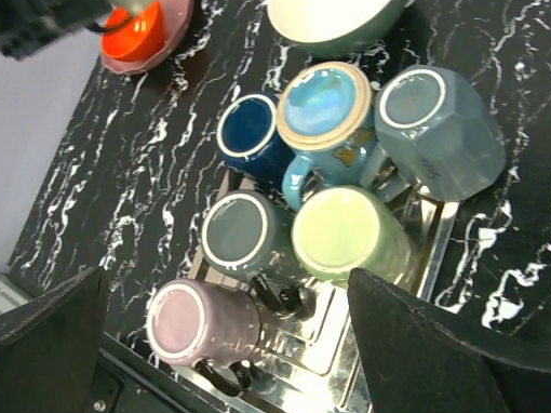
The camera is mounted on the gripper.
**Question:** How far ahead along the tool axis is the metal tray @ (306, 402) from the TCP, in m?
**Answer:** 0.047 m.

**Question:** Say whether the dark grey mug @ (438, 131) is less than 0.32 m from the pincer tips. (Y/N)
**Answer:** Y.

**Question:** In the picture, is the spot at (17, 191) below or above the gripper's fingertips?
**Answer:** Above.

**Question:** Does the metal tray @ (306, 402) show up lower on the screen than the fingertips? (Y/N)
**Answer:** Y.

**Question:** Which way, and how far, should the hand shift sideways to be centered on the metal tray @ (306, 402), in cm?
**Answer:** Right by 7.3 cm.

